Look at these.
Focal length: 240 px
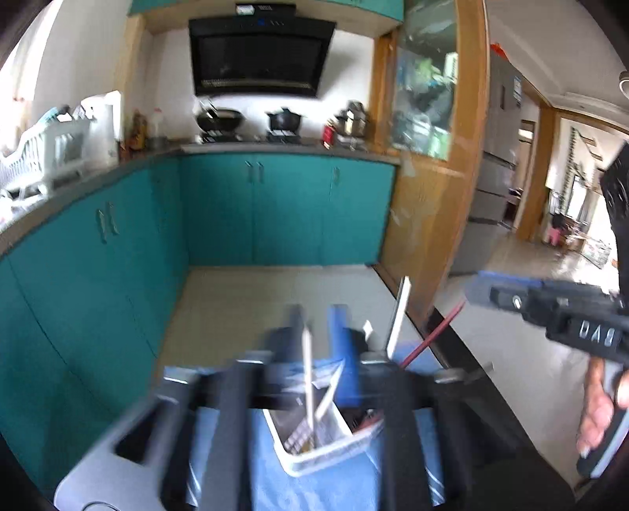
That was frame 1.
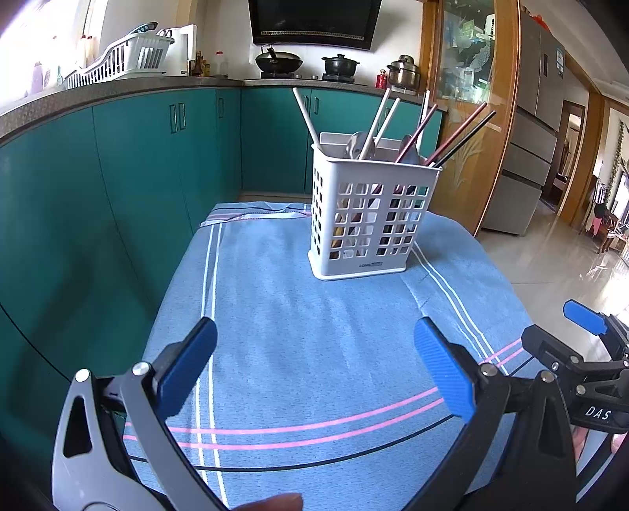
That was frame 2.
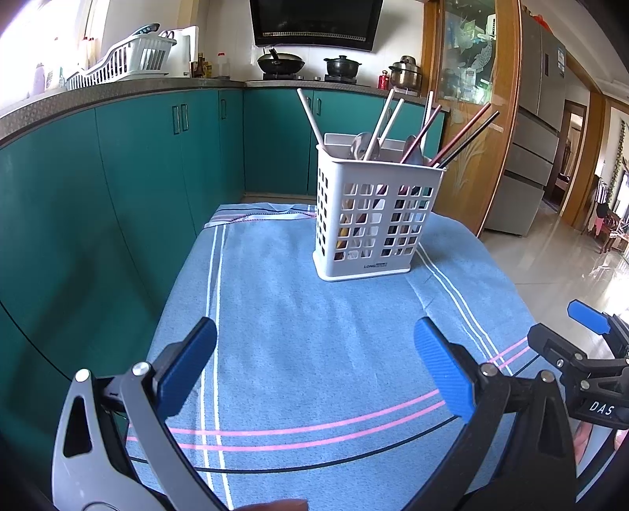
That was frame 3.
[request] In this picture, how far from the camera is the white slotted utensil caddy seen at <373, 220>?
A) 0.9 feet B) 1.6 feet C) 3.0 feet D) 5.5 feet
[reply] A)
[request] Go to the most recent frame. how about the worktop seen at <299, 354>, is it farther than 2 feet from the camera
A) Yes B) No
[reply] B)
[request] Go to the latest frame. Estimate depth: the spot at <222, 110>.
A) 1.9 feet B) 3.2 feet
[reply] B)
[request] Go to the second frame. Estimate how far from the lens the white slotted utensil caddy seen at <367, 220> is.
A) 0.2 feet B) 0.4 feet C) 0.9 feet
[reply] C)
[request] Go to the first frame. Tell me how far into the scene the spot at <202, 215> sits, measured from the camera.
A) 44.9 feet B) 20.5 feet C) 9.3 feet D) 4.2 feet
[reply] D)
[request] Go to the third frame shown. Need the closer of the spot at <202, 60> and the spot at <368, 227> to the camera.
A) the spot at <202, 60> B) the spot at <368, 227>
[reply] B)
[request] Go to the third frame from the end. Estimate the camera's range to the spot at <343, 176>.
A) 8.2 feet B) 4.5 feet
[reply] B)
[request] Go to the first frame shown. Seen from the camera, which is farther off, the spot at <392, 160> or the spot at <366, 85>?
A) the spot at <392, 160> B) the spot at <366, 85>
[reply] B)
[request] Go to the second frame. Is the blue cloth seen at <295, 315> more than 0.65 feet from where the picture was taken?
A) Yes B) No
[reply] A)
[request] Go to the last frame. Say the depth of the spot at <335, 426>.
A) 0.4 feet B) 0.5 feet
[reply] B)
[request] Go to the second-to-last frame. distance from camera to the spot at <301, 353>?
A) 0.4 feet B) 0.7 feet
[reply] B)
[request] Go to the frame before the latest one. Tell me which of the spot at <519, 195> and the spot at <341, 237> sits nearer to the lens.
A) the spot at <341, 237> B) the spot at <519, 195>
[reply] A)
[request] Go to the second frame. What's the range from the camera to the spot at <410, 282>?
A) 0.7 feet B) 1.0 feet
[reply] B)
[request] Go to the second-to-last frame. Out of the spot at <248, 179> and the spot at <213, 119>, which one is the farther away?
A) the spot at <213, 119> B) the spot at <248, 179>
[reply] B)
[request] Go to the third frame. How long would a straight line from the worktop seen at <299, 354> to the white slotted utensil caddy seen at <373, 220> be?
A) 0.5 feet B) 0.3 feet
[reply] A)
